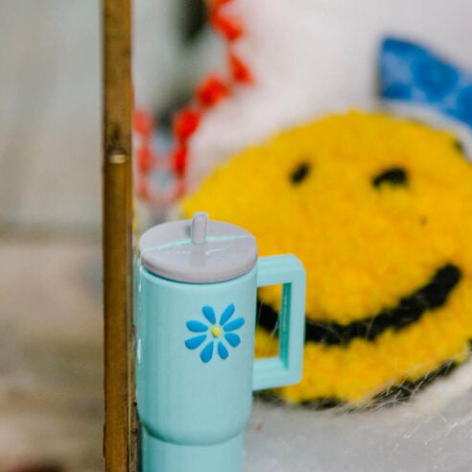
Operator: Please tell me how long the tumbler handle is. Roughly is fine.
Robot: 16 mm.
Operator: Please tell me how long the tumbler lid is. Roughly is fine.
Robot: 14 mm.
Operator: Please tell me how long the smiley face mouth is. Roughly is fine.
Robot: 26 mm.
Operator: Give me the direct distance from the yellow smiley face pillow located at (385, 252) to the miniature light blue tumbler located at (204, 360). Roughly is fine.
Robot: 34 mm.
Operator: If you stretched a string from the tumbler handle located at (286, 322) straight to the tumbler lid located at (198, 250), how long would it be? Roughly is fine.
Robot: 16 mm.
